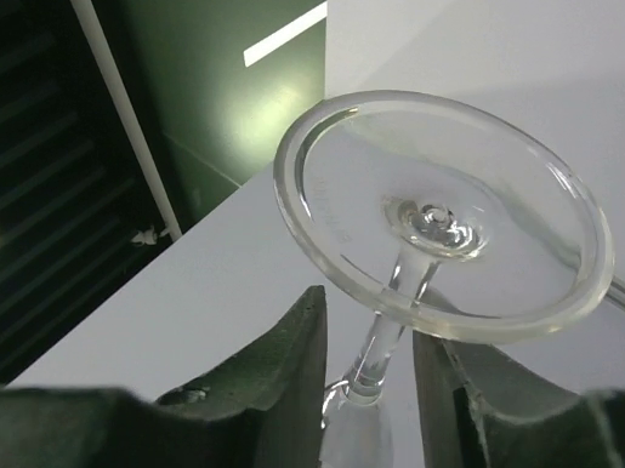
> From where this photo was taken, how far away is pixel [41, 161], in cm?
Around 200.1 cm.
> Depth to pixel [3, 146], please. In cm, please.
Around 186.2 cm.
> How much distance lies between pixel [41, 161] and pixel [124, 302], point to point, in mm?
Around 1401 mm.
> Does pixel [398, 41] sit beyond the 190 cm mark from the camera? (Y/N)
N.
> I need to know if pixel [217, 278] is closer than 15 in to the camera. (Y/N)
N.
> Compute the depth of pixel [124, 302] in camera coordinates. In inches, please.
Around 32.7 in.
